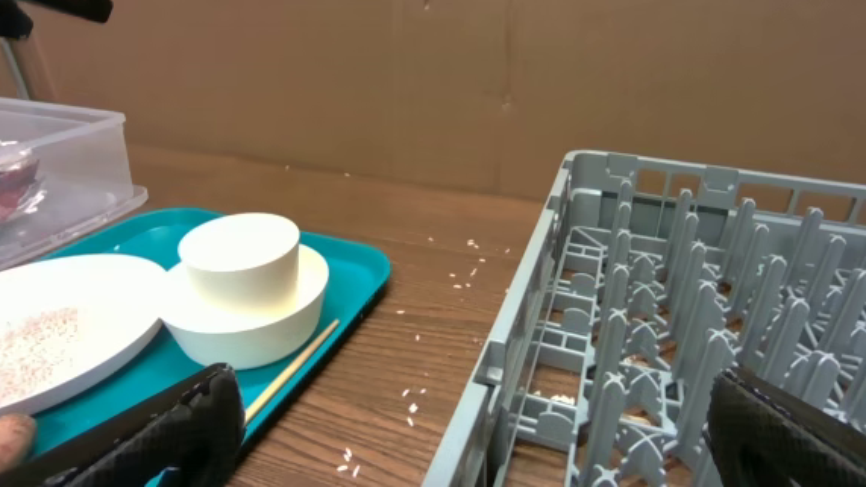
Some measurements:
Q: If this photo were cut into a left photo and a right photo, which one, right or left, would the carrot at (17, 442) mostly be missing from?
a. right
b. left
A: a
Q: Scanning the image from right to left, would you reach the carrot at (17, 442) after or before the gripper?
a. before
b. after
A: b
